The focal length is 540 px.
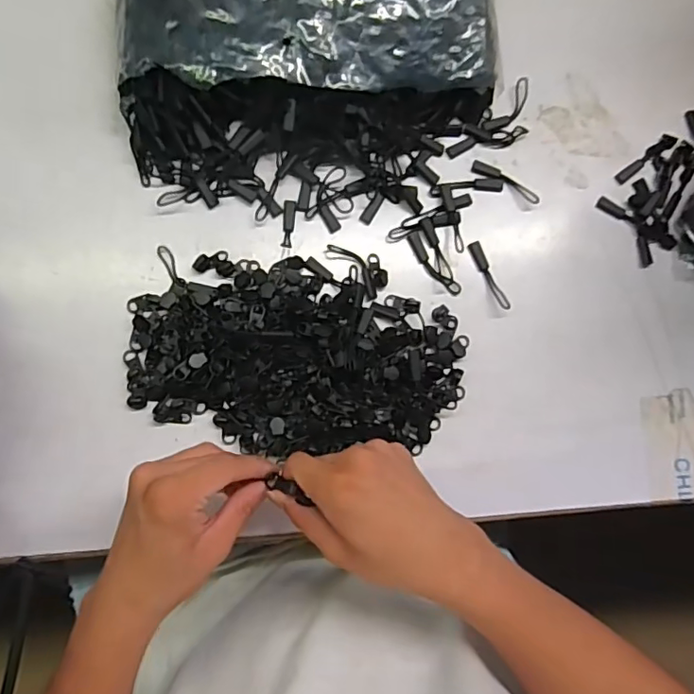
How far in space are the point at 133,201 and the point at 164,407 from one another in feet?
0.52

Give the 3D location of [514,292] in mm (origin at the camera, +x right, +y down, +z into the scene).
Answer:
(134, -43, 438)

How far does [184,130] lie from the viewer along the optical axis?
0.40m

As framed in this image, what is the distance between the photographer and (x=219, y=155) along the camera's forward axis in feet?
1.35

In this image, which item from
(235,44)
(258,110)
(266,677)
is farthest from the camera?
(258,110)

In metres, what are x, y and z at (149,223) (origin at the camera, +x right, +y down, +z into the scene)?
(-0.149, -0.093, 0.409)

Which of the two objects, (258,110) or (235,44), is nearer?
(235,44)

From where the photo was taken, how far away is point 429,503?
0.32 m

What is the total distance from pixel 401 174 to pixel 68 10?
0.29m

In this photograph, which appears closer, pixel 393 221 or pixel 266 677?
pixel 266 677

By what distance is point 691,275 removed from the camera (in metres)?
0.46

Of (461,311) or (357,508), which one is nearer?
(357,508)

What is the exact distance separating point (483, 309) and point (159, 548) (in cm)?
29.0

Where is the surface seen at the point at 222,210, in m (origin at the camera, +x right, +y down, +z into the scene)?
(-0.096, -0.105, 0.419)

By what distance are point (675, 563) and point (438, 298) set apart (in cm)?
159.3

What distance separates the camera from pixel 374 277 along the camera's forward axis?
425mm

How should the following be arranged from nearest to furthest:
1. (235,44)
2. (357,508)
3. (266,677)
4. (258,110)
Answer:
(357,508) < (266,677) < (235,44) < (258,110)

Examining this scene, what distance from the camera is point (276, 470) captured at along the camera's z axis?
0.34 metres

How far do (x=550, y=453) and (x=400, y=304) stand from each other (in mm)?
167

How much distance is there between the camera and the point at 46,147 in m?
0.41

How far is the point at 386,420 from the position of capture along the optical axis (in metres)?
0.41

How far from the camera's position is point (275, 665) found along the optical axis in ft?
1.07

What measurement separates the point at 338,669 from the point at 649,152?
18.22 inches
